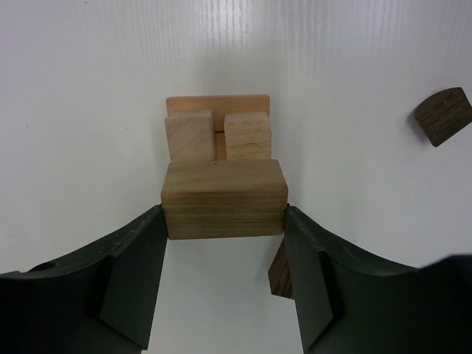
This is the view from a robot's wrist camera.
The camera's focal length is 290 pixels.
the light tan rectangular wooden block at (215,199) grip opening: 4.0 centimetres
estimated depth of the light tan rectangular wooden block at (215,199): 13.8 centimetres
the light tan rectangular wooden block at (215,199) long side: 6.0 centimetres
